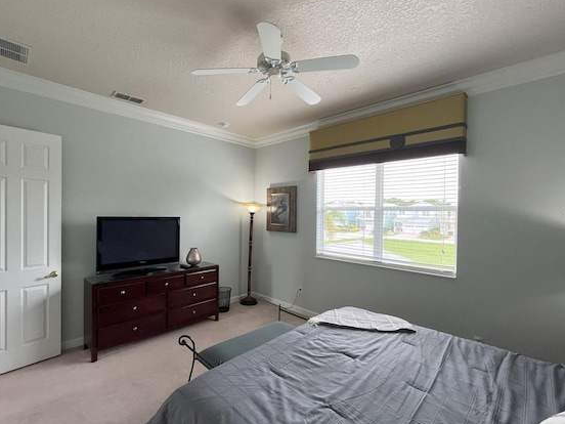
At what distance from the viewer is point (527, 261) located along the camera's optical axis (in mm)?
2378

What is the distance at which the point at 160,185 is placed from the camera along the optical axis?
3.55 m

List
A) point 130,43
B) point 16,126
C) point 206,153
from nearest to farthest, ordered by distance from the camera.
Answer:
point 130,43
point 16,126
point 206,153

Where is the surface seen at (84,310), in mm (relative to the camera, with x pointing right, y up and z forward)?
(-2159, -1075, 2816)

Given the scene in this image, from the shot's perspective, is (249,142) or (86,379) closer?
(86,379)

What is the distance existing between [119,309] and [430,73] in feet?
12.5

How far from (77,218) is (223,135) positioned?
2.28 metres

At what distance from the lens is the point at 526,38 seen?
6.71 feet

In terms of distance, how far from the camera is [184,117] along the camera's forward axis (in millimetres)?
3600

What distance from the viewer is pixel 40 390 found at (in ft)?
6.90

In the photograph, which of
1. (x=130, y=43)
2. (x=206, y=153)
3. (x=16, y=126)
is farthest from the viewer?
(x=206, y=153)

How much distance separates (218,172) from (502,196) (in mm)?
3477

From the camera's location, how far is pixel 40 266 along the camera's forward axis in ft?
8.21

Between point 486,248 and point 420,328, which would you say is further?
point 486,248

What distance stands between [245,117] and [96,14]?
197 centimetres

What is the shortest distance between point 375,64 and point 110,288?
3.30 m

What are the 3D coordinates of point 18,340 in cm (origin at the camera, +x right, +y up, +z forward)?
(-245, -119, 238)

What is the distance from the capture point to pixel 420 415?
46.9 inches

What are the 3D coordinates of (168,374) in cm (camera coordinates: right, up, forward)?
(-105, -149, 241)

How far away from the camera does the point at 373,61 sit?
7.63ft

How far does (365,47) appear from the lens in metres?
2.12

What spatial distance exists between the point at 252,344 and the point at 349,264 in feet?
5.97
